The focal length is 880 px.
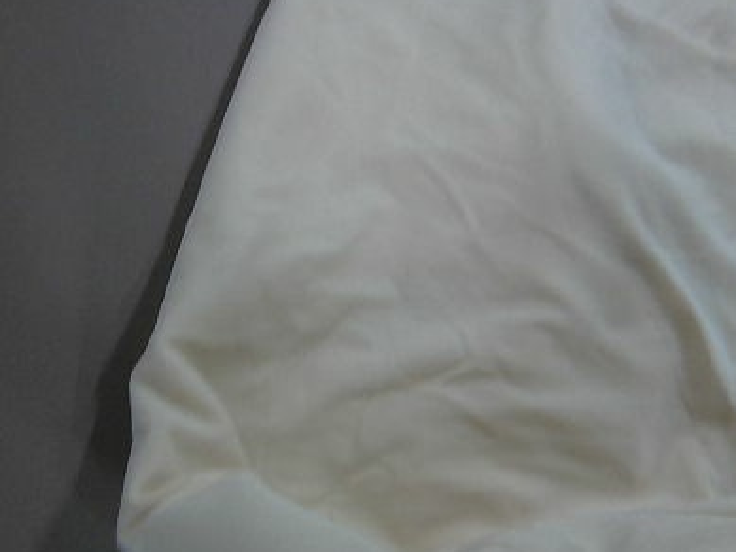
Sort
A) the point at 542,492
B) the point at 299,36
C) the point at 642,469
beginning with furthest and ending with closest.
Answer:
the point at 642,469
the point at 542,492
the point at 299,36

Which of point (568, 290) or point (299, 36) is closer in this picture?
point (299, 36)

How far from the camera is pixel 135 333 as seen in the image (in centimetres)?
27.8

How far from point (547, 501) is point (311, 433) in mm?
97

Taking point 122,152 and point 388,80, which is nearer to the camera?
point 122,152

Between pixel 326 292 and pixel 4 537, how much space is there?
11.9cm

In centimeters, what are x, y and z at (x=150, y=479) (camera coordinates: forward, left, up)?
(25.8, 6.2, -5.8)

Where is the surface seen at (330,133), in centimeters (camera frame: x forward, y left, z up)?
(30.3, 1.3, 4.9)

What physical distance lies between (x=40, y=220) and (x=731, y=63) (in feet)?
0.949

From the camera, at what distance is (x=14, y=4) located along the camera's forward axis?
0.271m

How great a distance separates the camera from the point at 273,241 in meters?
0.288

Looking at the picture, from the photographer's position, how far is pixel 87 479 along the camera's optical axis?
0.885 ft

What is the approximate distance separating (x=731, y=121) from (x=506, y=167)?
0.120 m

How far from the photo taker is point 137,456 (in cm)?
26.1

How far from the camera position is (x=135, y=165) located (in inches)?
11.08

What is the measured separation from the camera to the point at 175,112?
0.287 meters

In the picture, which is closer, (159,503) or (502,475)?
(159,503)

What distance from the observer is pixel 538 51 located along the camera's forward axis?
33.5cm

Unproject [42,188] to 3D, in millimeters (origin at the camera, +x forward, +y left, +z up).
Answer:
(271, 97, 26)

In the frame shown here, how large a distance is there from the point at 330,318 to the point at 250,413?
40 mm

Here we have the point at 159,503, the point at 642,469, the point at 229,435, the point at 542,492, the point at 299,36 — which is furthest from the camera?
the point at 642,469

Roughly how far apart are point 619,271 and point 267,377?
0.488 ft

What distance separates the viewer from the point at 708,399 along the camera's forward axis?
35.9cm
